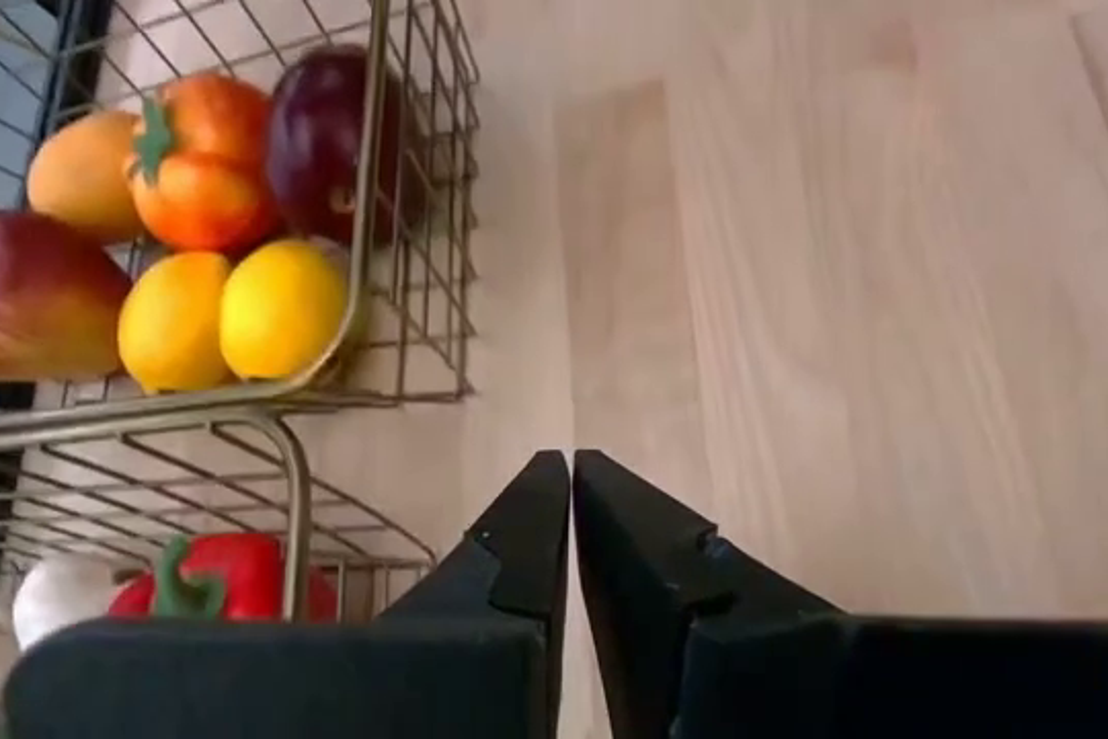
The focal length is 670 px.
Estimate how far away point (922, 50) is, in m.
0.247
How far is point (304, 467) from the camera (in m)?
0.147
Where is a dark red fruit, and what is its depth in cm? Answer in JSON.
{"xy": [329, 142], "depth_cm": 26.2}
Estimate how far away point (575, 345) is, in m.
0.261
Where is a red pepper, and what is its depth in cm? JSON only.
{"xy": [216, 579], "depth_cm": 21.5}
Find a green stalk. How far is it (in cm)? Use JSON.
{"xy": [154, 138], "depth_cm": 28.7}
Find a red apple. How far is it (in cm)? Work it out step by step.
Location: (23, 292)
Endpoints: (8, 381), (30, 212)
Size in pixels = √((30 - 8)² + (381 - 212)²) = 170 px
Physical size ≈ 7.5 cm
Depth = focal length × physical size / size in pixels = 670 × 7.5 / 170 = 29.6 cm
